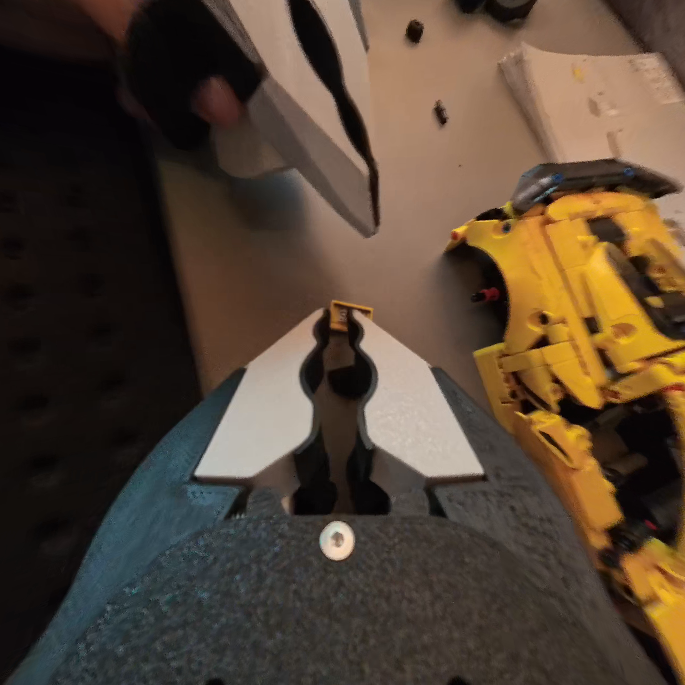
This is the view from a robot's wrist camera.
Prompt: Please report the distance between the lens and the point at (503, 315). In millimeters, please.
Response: about 175 mm

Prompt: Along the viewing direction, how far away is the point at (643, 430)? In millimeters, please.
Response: about 145 mm

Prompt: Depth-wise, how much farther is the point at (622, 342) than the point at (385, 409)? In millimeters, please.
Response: about 41 mm

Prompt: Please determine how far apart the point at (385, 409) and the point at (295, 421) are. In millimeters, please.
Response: about 25 mm

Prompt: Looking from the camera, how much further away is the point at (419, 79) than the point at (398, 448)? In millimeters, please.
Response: about 148 mm

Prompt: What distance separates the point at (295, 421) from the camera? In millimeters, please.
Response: about 77 mm

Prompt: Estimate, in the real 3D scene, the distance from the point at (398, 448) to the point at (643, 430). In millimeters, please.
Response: about 158 mm

